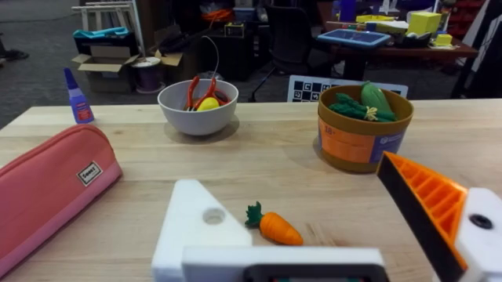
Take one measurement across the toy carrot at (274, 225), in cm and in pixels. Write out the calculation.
Physical size ≈ 2.7 cm
Opposite edges: (267, 237), (280, 217)
Size in the image = √((280 − 267)² + (237 − 217)²) = 24 px
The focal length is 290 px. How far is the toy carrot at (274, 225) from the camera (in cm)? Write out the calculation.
Distance from the camera = focal length × physical size / size in the image = 290 × 2.7 / 24 = 32.6 cm
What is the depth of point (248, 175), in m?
0.455
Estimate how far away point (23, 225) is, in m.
0.333
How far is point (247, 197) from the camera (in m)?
0.413
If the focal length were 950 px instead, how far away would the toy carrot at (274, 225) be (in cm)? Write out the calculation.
Distance from the camera = focal length × physical size / size in the image = 950 × 2.7 / 24 = 106.9 cm
